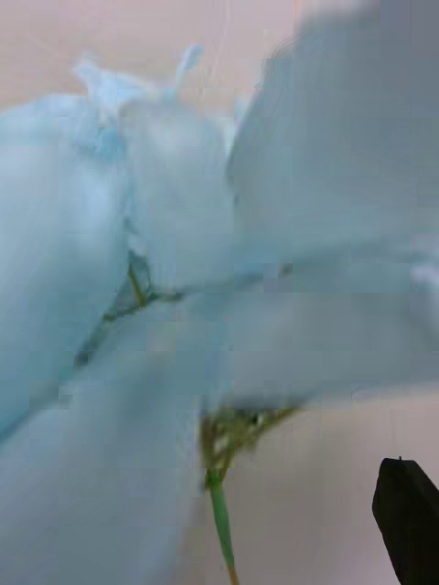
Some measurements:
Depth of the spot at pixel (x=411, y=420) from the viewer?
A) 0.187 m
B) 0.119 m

A) 0.187 m

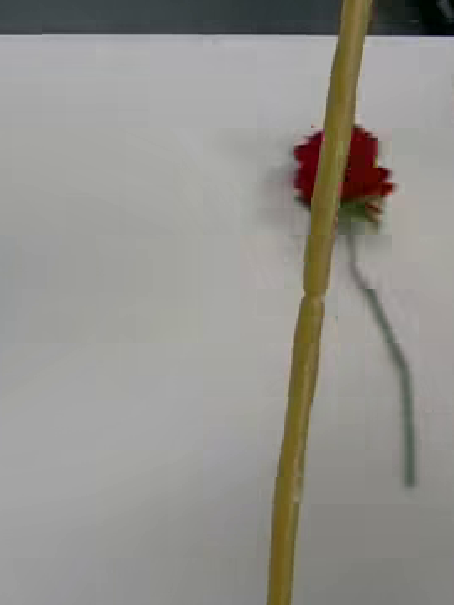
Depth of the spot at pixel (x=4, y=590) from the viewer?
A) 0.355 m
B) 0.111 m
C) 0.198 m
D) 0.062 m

A) 0.355 m

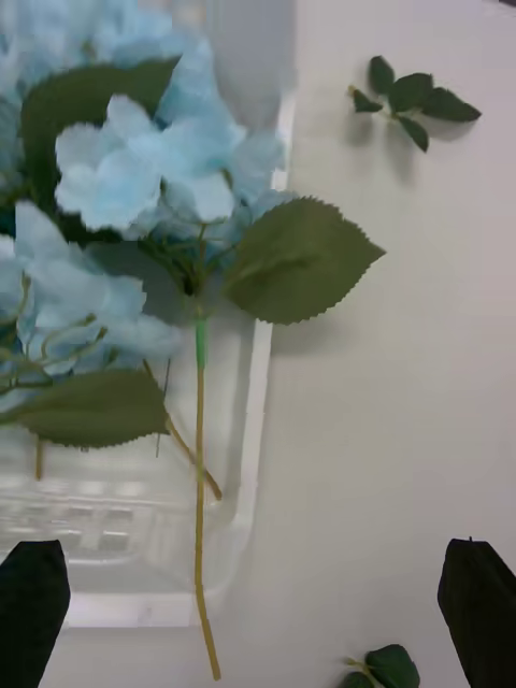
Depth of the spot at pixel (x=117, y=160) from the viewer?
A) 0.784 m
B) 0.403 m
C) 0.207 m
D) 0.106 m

C) 0.207 m

